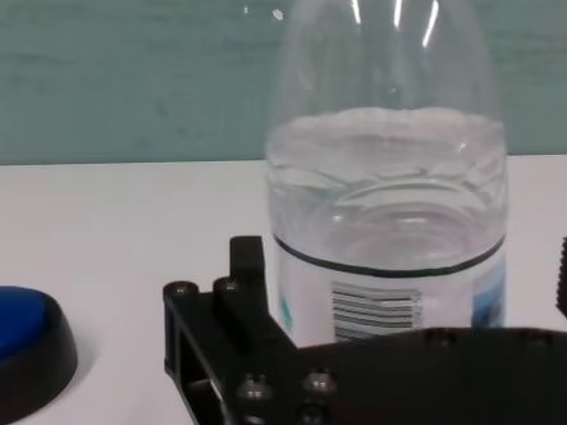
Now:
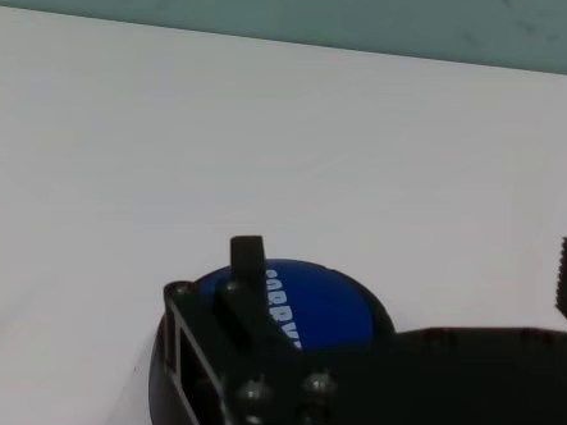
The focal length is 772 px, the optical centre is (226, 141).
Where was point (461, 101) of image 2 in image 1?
[138, 187]
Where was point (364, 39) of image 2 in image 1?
[67, 154]
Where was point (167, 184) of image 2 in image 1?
out of view
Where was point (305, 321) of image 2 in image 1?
out of view
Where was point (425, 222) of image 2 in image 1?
[103, 263]
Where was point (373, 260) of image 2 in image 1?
[63, 292]
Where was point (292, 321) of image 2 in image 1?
out of view
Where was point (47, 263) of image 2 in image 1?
out of view
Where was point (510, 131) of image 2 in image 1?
[170, 200]
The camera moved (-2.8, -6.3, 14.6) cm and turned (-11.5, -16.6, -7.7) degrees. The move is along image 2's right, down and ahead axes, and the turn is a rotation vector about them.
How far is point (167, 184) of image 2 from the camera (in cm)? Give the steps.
In image 1: out of view, so can't triangulate
Depth by eye: about 41.3 cm
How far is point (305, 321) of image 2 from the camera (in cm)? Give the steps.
In image 1: out of view, so can't triangulate
Depth by eye: about 24.3 cm
